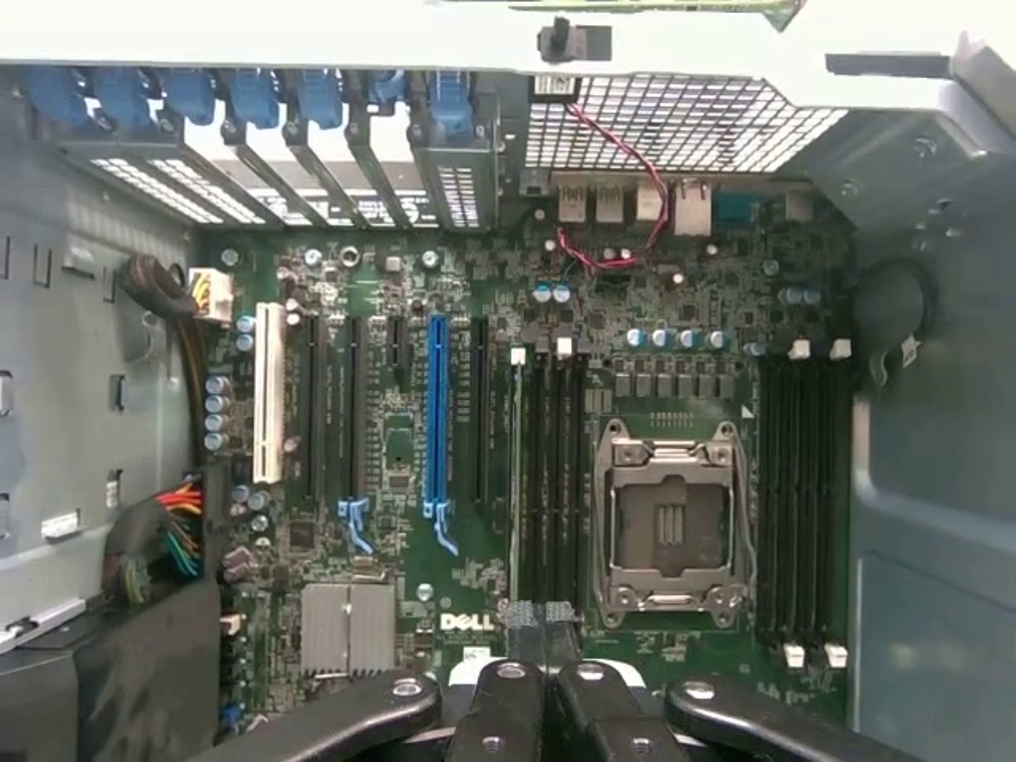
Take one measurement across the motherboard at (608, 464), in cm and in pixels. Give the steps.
Actual size ≈ 29.9 cm
Edges: (232, 466), (833, 463)
Apparent size = √((833 − 232)² + (466 − 463)²) = 601 px
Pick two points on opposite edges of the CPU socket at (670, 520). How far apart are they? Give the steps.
Actual size ≈ 8.4 cm
Edges: (670, 440), (670, 610)
Apparent size = 610 − 440 = 170 px
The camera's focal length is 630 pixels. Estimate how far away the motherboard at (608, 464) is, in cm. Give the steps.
Distance from the camera = focal length × actual size / apparent size = 630 × 29.9 / 601 = 31.3 cm
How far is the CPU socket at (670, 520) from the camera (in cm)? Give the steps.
Distance from the camera = focal length × actual size / apparent size = 630 × 8.4 / 170 = 31.1 cm
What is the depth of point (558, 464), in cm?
30.9
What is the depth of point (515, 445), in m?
0.309
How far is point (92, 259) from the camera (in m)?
0.235
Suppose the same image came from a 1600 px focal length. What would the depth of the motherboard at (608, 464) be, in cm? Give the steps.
Distance from the camera = focal length × actual size / apparent size = 1600 × 29.9 / 601 = 79.6 cm
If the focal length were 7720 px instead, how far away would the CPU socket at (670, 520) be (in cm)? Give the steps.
Distance from the camera = focal length × actual size / apparent size = 7720 × 8.4 / 170 = 381.5 cm
